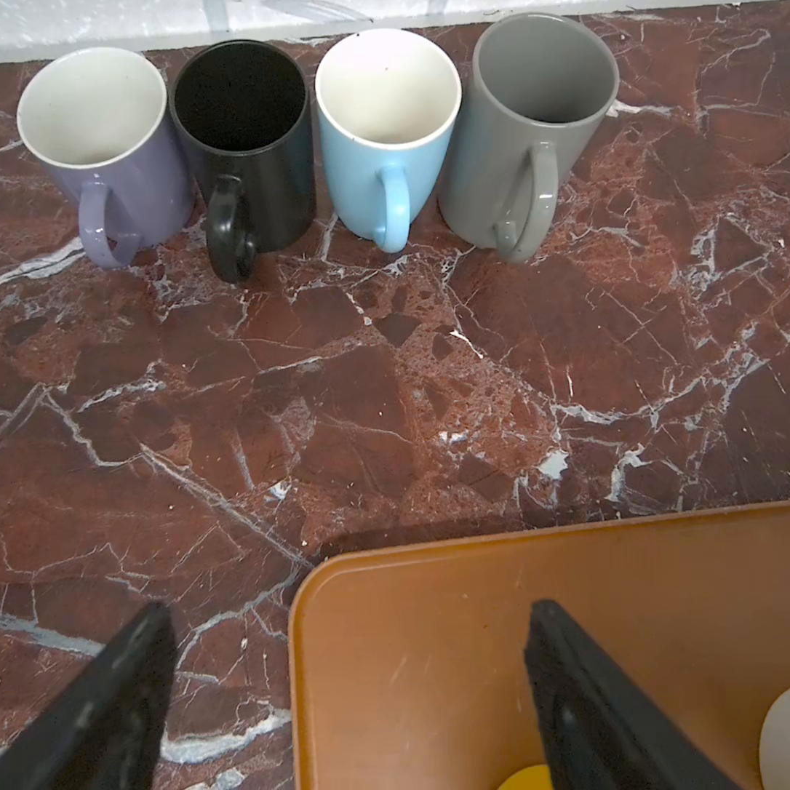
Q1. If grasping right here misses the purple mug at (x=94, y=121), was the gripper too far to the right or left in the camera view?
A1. right

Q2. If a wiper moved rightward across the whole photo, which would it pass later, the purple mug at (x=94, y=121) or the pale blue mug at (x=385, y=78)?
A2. the pale blue mug

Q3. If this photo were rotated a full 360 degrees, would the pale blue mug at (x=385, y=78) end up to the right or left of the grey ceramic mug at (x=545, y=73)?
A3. left

